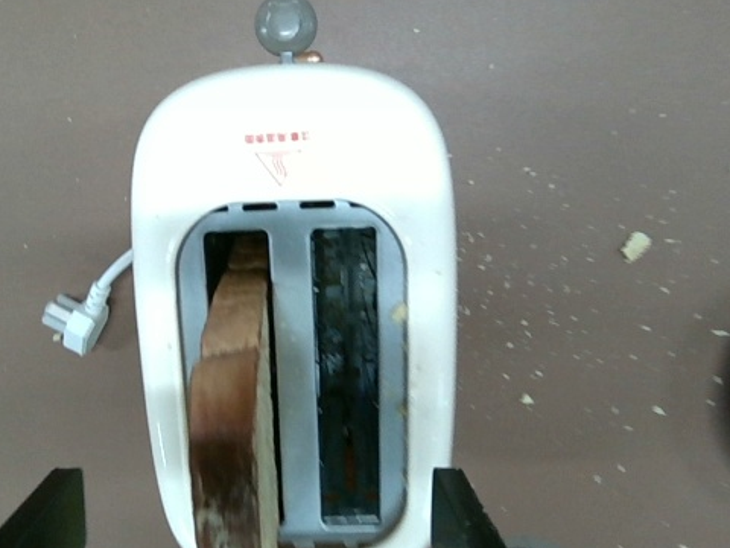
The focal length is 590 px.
Measured sideways from the fingers, the position of the grey knob is 6 mm right.
The z-distance from the camera to the grey knob is 225 mm.
